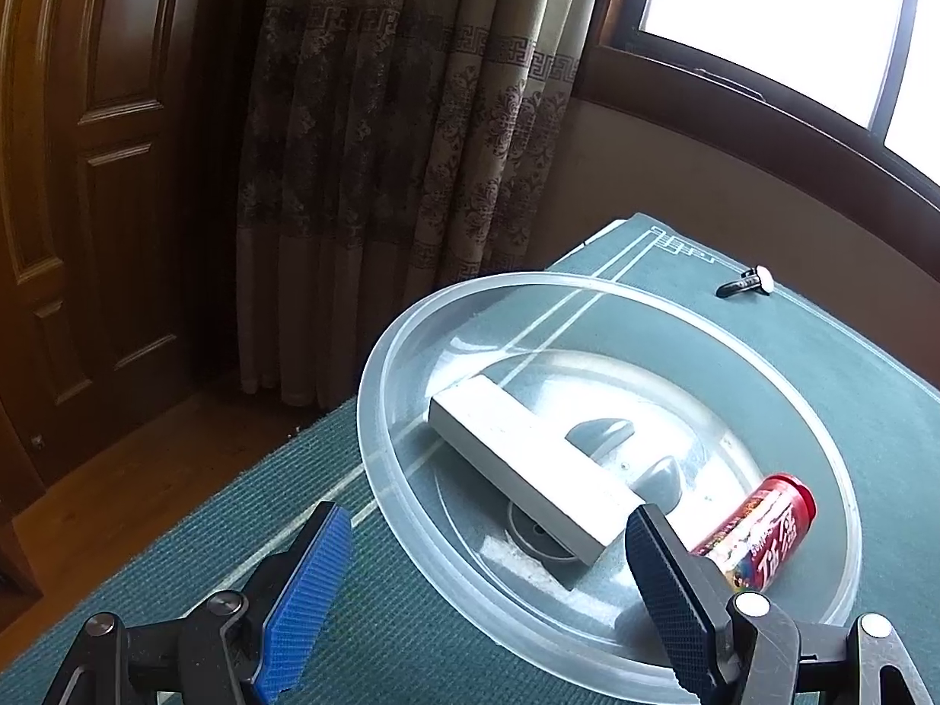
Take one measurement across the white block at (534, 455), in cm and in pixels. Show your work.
Physical size ≈ 3.1 cm
Opposite edges: (503, 493), (554, 432)
Size in pixels = √((554 − 503)² + (493 − 432)²) = 80 px
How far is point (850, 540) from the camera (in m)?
0.14
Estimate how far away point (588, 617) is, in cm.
13.7
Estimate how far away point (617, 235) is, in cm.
45.4
